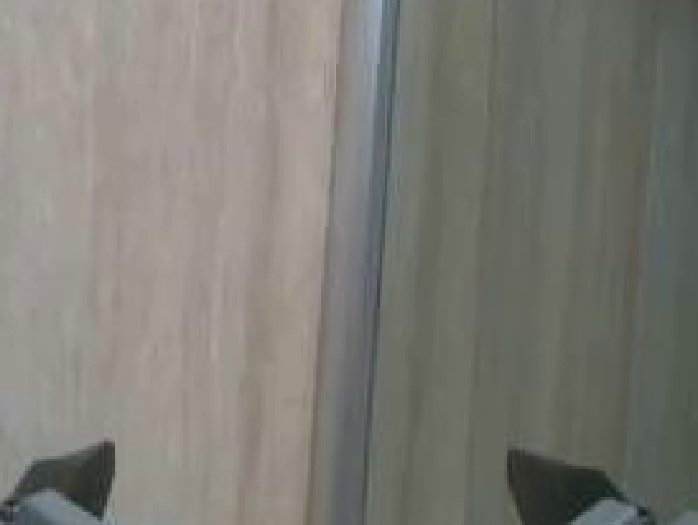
Question: depth check: point (36, 62) beyond point (452, 67)? (yes/no)
Answer: no

Question: Camera distance of point (605, 133) (cm)?
Answer: Along the camera's viewing axis, point (605, 133) is 64.2cm out.

Question: Could you work out the distance between point (154, 238) and point (605, 133) (cm)?
Answer: The real-world distance between point (154, 238) and point (605, 133) is approximately 33.9cm.

